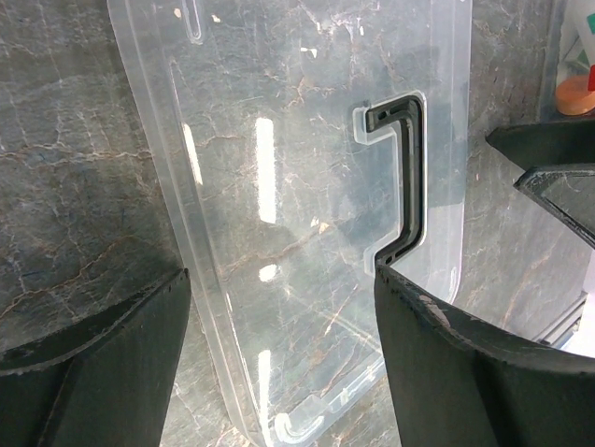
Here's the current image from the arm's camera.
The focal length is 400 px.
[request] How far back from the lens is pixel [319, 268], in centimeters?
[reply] 20.3
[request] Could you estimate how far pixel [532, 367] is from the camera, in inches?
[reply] 2.3
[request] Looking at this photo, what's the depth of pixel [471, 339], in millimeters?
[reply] 82
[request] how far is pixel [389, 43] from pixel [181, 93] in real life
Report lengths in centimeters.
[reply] 11.5
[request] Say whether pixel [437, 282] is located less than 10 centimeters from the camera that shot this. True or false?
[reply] false
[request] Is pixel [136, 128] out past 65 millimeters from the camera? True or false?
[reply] true
